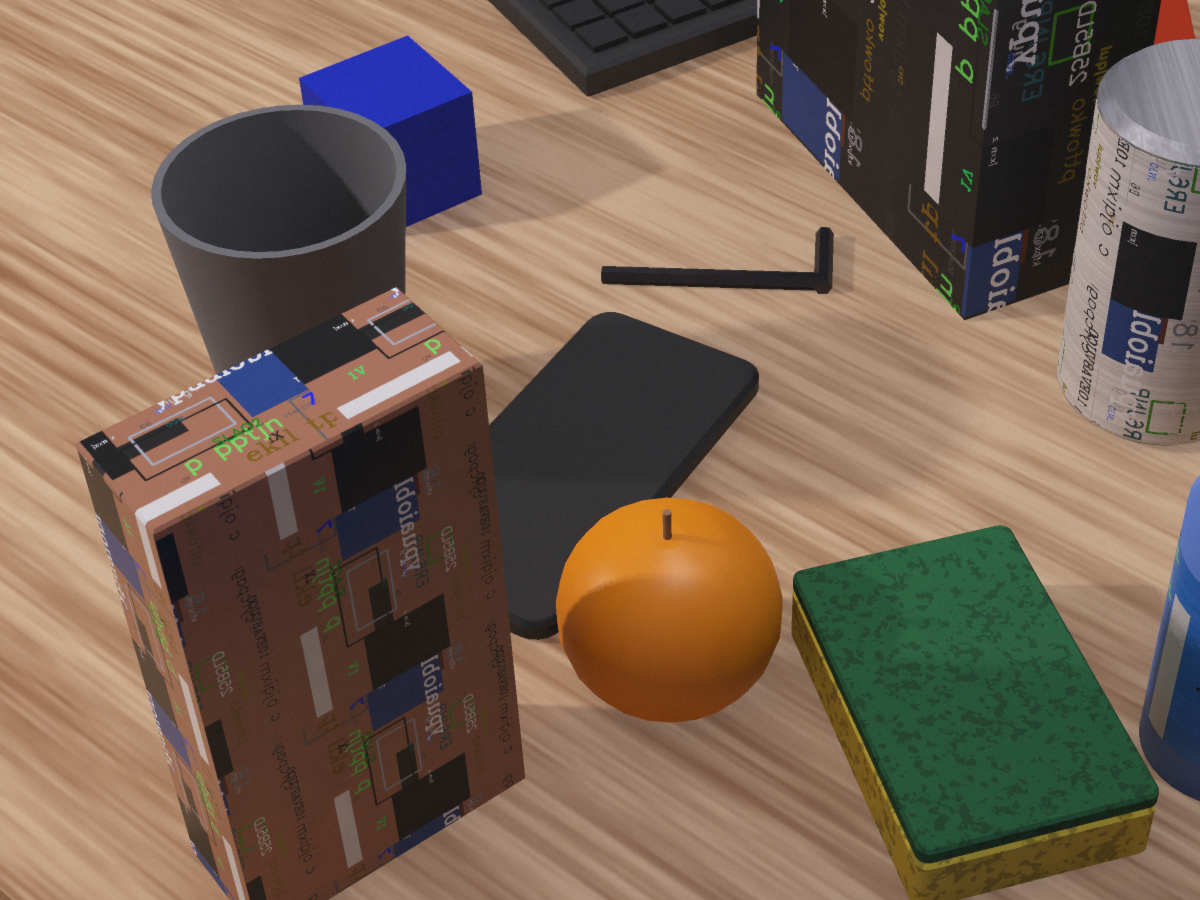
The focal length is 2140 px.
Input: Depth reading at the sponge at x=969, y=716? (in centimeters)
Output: 60.3 centimeters
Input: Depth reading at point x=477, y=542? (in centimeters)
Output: 55.2 centimeters
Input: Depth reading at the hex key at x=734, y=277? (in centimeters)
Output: 78.2 centimeters
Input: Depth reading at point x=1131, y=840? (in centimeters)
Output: 59.3 centimeters
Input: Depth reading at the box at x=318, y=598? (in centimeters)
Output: 52.5 centimeters
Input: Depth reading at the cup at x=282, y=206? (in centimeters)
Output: 70.9 centimeters
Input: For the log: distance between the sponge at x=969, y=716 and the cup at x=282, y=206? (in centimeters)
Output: 28.2 centimeters
